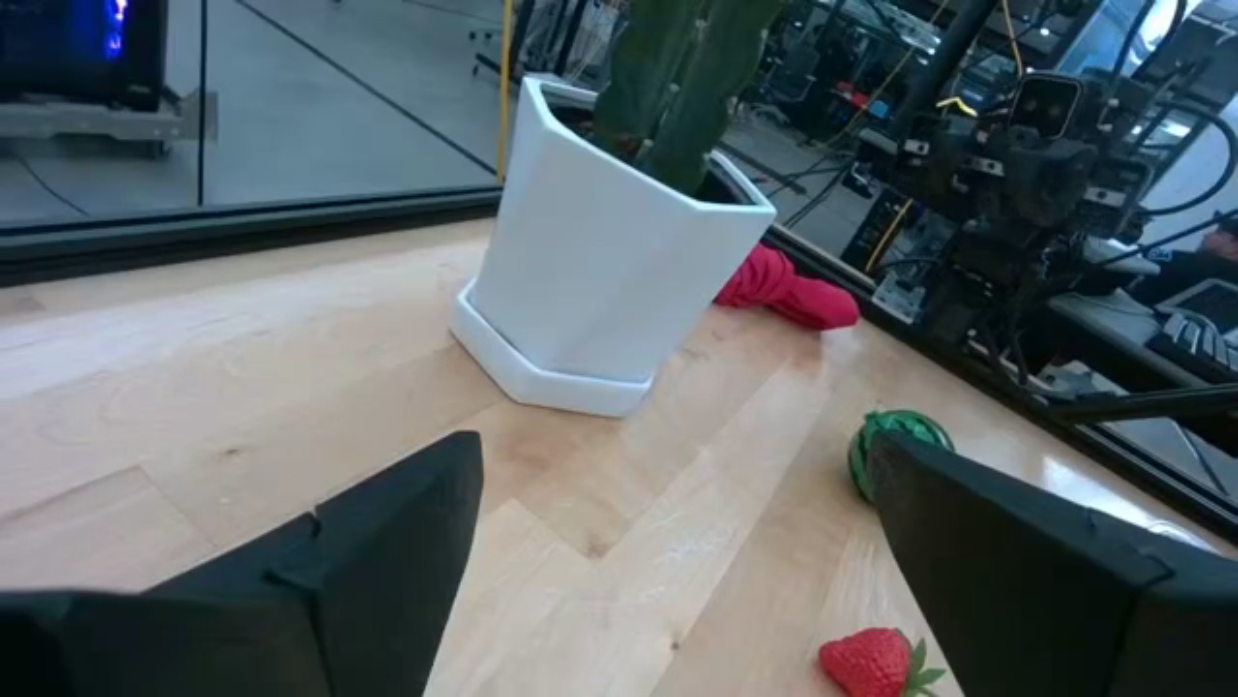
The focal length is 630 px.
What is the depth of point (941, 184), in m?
0.536
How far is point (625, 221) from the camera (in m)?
0.279
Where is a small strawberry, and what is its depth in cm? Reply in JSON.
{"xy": [871, 661], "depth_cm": 25.9}
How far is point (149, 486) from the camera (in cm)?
21.5
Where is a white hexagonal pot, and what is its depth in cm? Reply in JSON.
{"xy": [616, 254], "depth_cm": 28.8}
